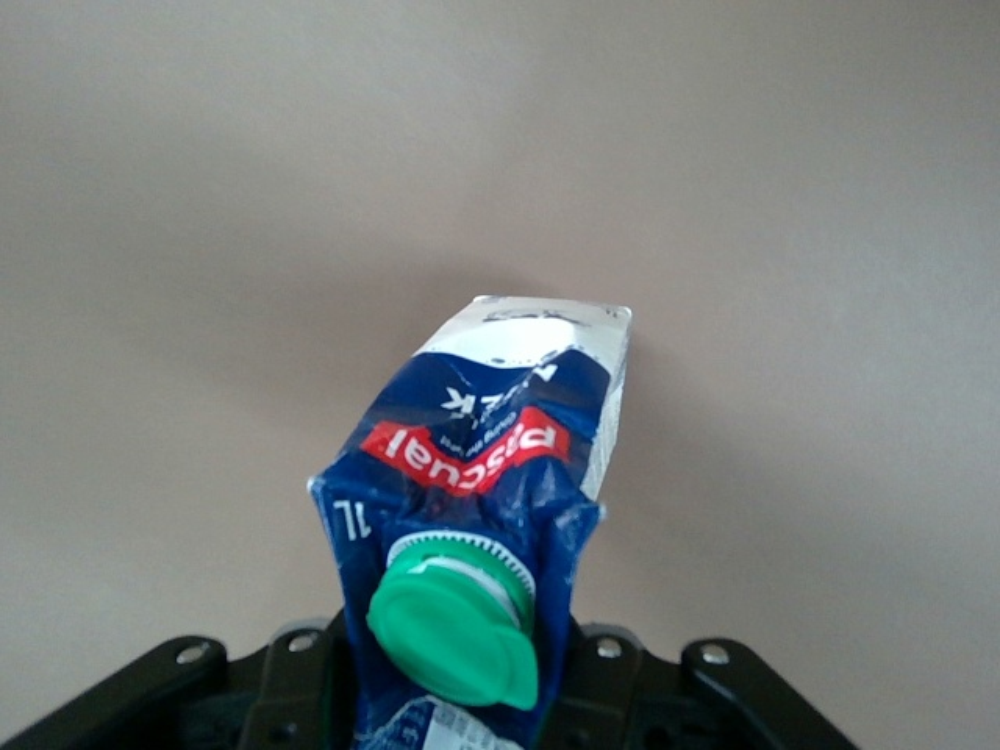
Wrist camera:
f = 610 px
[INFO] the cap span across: 0.03 meters
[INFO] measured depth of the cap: 0.11 meters
